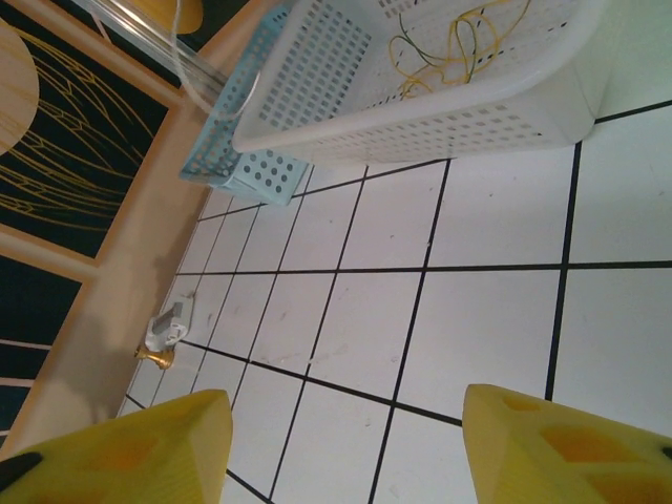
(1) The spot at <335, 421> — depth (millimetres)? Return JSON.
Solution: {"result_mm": 316}
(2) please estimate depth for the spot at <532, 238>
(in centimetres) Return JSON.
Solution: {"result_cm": 26.1}
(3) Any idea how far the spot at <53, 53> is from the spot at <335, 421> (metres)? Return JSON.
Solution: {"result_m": 0.722}
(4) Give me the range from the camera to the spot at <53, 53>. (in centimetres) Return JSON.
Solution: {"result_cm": 65.6}
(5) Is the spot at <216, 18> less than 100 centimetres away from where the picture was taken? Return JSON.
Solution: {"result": true}
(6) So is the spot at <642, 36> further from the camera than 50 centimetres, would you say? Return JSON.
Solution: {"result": false}
